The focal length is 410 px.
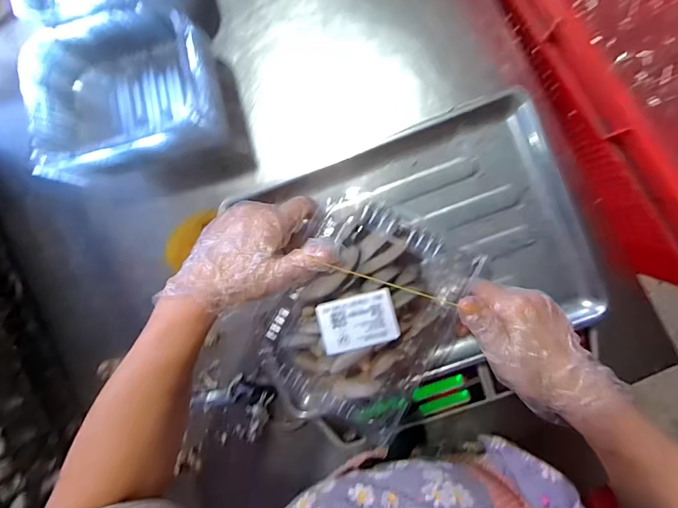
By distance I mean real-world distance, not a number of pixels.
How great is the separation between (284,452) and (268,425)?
4.7cm

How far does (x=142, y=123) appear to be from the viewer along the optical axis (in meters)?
0.47

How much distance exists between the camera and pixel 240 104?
1.766ft

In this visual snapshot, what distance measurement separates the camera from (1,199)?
0.60 metres

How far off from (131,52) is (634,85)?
0.77m

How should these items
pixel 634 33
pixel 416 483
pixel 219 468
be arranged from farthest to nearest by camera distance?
pixel 634 33 → pixel 219 468 → pixel 416 483

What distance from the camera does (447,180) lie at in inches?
15.75

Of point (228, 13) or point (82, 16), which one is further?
point (228, 13)

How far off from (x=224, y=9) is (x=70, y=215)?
1.239ft

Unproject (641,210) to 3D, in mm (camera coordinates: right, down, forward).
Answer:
(354, -53, 454)

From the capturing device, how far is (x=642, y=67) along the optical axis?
2.078 feet

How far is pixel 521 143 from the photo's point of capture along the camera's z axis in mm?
384

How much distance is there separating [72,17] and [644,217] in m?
0.69

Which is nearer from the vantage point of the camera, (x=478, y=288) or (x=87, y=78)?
(x=478, y=288)

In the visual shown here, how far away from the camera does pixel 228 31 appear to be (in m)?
0.52

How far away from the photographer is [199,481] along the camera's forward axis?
1.883 ft

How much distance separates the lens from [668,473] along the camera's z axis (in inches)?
11.58

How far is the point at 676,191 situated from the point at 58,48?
26.61 inches

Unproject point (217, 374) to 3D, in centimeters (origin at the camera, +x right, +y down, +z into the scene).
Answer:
(-16.0, 15.8, 57.3)

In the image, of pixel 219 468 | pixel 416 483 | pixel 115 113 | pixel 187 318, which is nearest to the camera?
pixel 416 483

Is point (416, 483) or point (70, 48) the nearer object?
point (416, 483)

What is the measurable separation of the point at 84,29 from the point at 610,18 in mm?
781

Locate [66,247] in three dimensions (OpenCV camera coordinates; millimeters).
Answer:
(-403, -13, 635)
